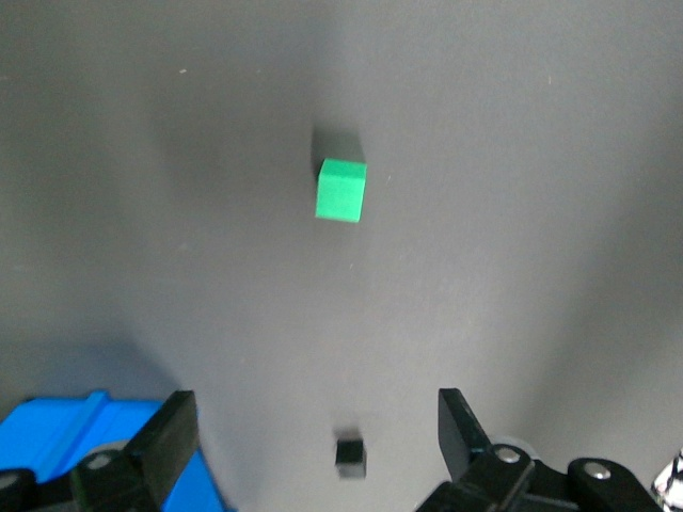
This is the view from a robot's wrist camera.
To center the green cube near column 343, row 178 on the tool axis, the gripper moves 0.9 cm to the right and 11.0 cm up.
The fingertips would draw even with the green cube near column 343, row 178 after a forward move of 15.5 cm.
